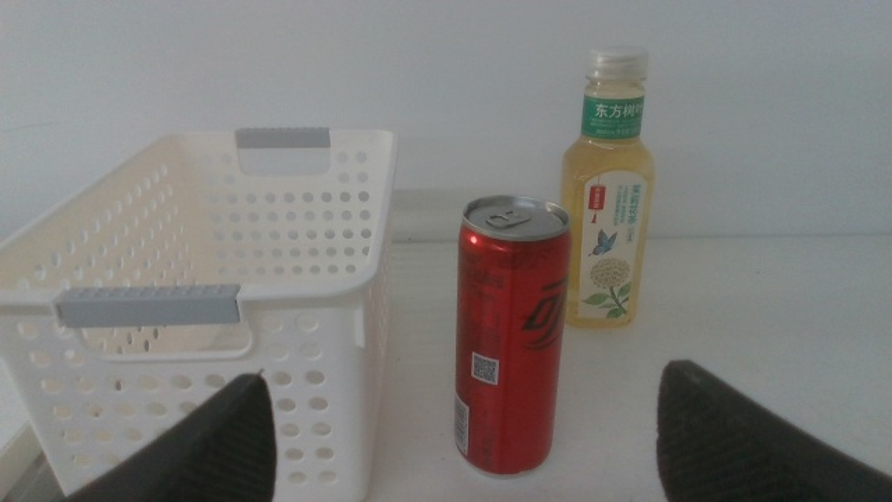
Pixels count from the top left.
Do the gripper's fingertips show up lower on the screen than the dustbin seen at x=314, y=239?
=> yes
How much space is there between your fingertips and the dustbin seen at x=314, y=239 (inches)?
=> 16.8 in
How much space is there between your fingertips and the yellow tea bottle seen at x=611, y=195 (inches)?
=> 13.2 in
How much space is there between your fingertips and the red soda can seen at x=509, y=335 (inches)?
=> 7.4 in
